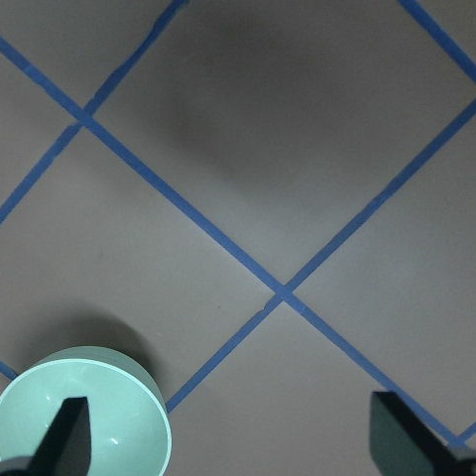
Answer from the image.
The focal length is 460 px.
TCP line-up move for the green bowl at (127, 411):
Left 7.4 centimeters and down 13.1 centimeters.
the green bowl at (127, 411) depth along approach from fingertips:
25.3 centimeters.
